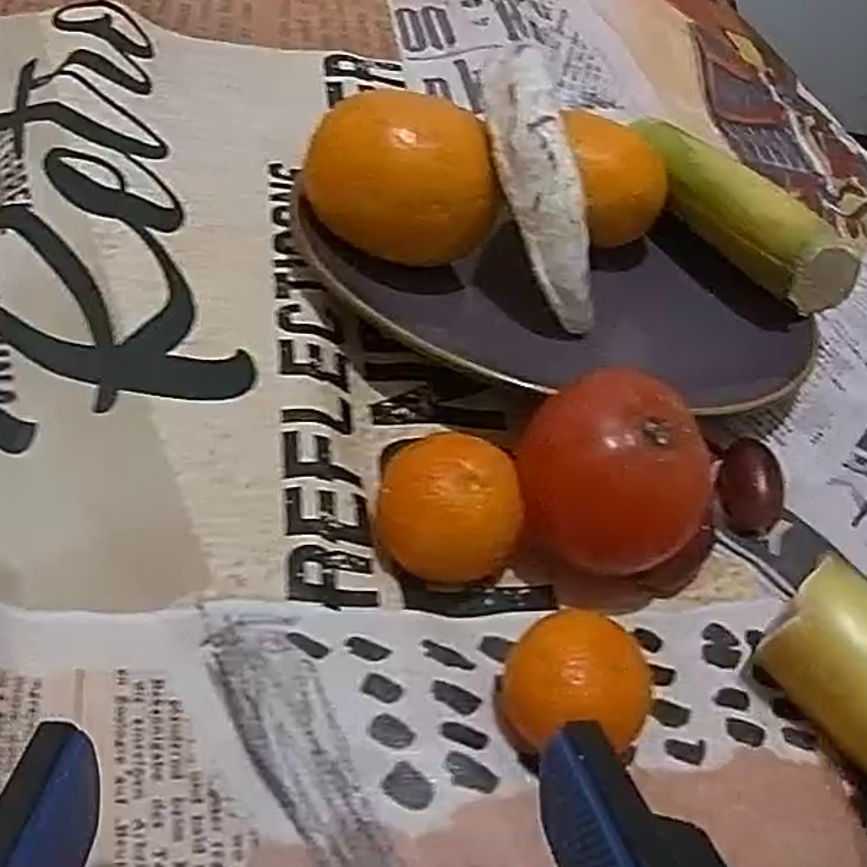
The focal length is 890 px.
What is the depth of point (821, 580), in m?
0.191
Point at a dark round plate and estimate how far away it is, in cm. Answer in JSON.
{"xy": [679, 312], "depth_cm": 30.5}
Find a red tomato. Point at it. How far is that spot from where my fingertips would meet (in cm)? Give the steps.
Where the fingertips would meet: pixel (323, 742), depth: about 13.1 cm
Red tomato: pixel (614, 470), depth: about 19.4 cm
Ahead = object depth - fingertip depth = 19.4 - 13.1 = 6.3 cm
Right of the fingertips: about 6.6 cm
Down from the fingertips: about -4.4 cm
Total distance = sqrt(ahead^2 + right^2 + down^2) = sqrt(6.3^2 + 6.6^2 + (-4.4)^2) = 10.1 cm
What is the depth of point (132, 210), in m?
0.296
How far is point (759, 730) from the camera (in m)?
0.196
